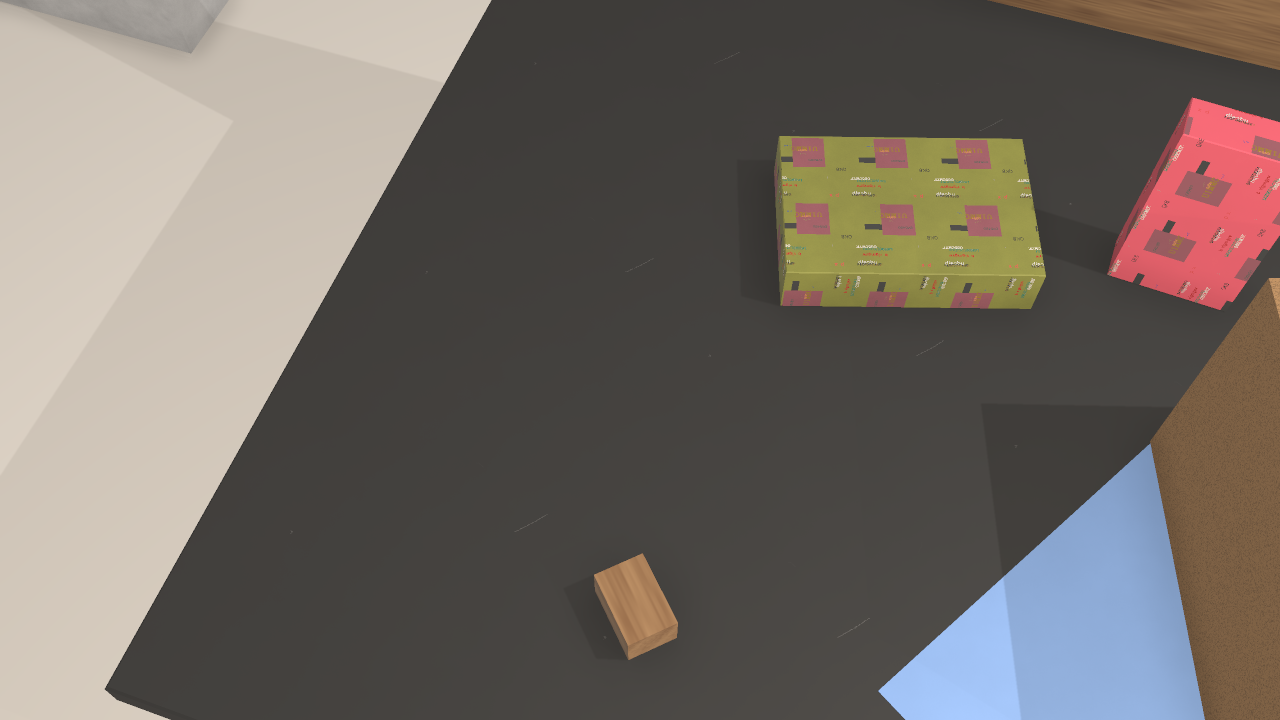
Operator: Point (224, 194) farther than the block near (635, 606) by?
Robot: 45.3 inches
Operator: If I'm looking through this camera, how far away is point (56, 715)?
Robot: 64.5 inches
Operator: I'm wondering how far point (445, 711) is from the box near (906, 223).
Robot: 20.2 inches
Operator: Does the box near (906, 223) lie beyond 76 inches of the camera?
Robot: no
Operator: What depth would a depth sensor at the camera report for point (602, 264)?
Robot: 42.7 inches
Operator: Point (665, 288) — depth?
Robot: 42.3 inches
